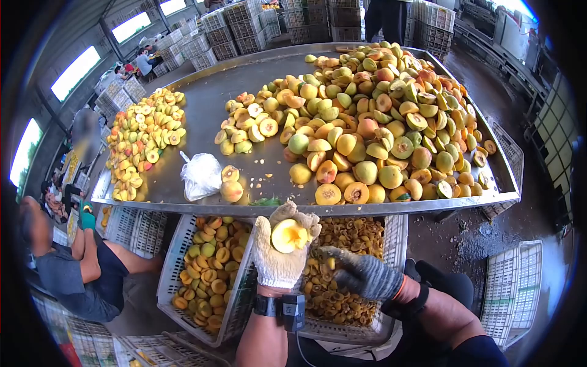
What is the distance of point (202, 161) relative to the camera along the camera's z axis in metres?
0.530

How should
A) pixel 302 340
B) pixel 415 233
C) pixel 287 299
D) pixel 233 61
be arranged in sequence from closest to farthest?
pixel 287 299, pixel 302 340, pixel 415 233, pixel 233 61

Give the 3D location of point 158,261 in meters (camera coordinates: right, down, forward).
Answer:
(-0.853, 0.465, 0.843)

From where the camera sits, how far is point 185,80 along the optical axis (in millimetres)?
1102

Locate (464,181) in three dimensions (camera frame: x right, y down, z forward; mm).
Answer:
(496, -12, 399)

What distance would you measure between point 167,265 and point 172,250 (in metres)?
0.073

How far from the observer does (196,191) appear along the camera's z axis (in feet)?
1.671

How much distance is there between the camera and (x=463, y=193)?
382mm

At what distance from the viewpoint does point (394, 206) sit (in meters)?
0.393

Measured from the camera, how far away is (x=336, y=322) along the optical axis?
566 mm

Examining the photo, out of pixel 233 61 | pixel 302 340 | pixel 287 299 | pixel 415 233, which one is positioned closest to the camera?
pixel 287 299

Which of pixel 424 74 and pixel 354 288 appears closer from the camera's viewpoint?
pixel 354 288

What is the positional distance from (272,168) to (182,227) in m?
0.488

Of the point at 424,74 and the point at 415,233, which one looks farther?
the point at 415,233

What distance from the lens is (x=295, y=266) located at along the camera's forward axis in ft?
0.984

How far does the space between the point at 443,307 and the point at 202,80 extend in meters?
1.602

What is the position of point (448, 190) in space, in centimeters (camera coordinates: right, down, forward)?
(40.1, 1.2, 38.4)

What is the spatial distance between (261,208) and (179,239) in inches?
19.58

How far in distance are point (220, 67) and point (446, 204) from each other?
57.19 inches

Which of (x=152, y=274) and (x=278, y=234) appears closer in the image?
(x=278, y=234)

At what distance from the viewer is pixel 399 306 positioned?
0.255 m

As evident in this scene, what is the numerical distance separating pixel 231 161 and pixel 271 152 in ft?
0.503

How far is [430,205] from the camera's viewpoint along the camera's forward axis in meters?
0.377
